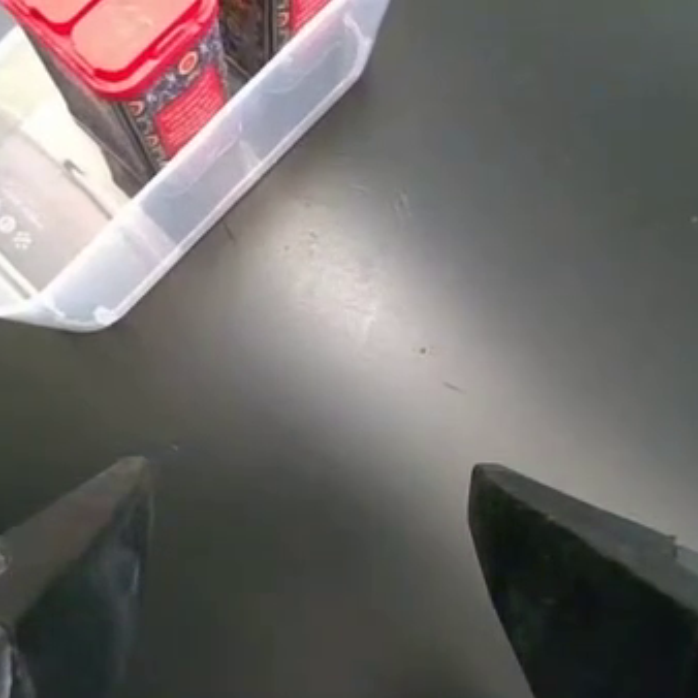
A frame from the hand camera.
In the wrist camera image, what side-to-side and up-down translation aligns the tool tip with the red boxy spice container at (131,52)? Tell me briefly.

Approximately 45 millimeters left and 73 millimeters up.

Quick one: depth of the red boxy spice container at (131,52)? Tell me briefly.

Roughly 187 millimeters.

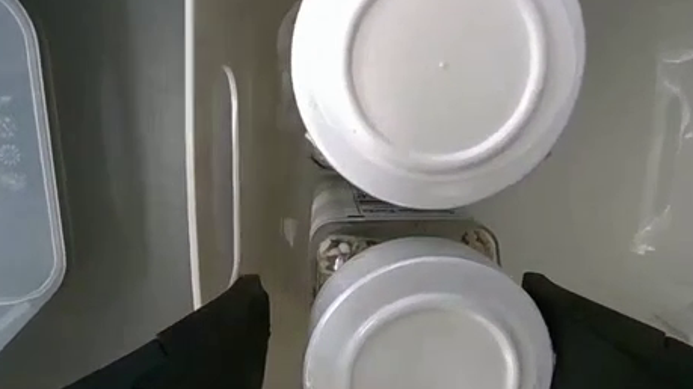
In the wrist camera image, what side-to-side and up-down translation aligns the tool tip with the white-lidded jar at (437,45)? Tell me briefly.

Approximately 3 millimeters right and 55 millimeters up.

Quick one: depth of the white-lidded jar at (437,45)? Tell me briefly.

Roughly 70 millimeters.

